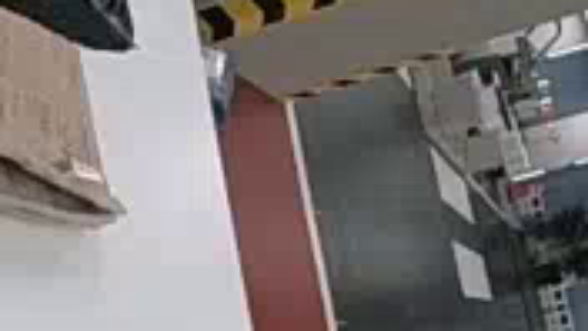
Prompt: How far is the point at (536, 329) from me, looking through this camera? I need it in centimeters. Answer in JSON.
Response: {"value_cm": 1130.5}

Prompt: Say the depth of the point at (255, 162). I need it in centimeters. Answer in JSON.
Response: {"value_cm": 287.7}

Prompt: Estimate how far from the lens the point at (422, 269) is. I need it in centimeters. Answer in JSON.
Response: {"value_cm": 529.4}

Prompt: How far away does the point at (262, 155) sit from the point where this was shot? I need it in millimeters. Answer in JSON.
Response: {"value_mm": 2947}

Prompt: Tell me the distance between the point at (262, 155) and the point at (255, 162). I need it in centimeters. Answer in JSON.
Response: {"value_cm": 7.8}

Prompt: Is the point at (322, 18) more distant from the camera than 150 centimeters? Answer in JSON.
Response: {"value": true}

